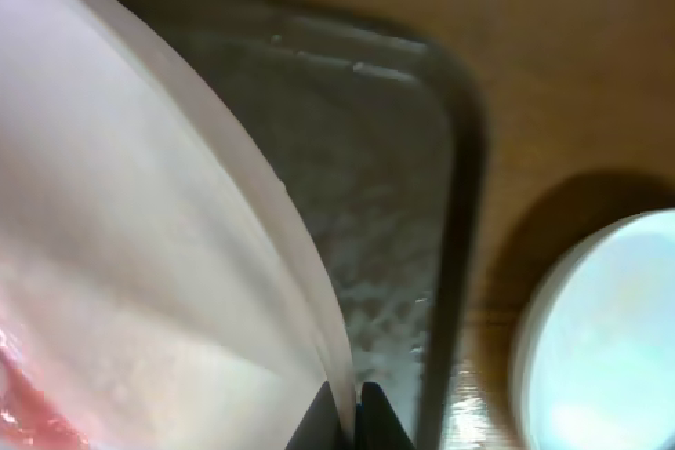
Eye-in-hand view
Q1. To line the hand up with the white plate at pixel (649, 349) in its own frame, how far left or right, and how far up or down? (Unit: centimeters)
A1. Right 18.7 centimetres, down 10.7 centimetres.

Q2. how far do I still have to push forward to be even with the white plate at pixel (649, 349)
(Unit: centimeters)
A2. 15.4 centimetres.

